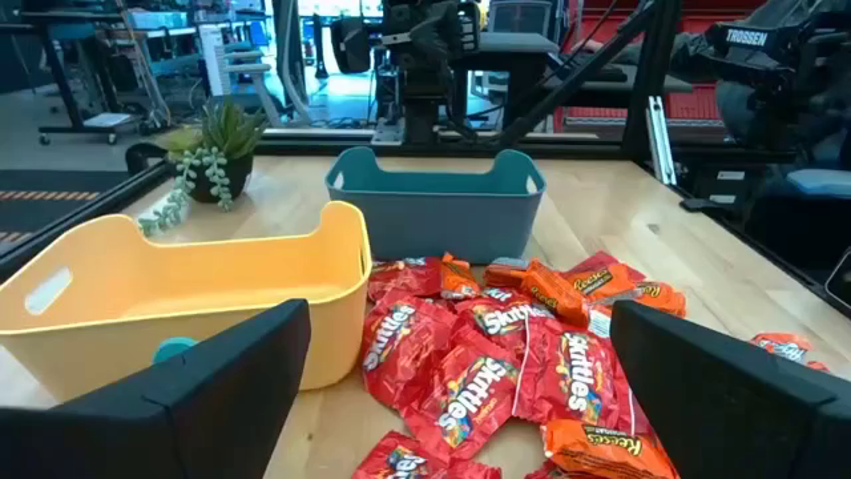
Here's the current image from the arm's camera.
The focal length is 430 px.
From the gripper, is the yellow bin at [113, 293] toward the right or left edge of the image?
left
Straight-line check: does the red candy packet at [459, 411] lie within 300 mm of the fingertips?
yes
Which direction in the image, down or up, should the yellow bin at [113, 293] be moved toward the red candy packet at [459, 411]?
down
For the teal bin at [462, 213], the stationary target, which direction must the yellow bin at [113, 293] be moved horizontally in the image?
right
Compared with the red candy packet at [459, 411], is the teal bin at [462, 213] farther from the camera or closer to it?
farther
Answer down or up: on screen, which way is the teal bin at [462, 213] from the red candy packet at [459, 411]?
up
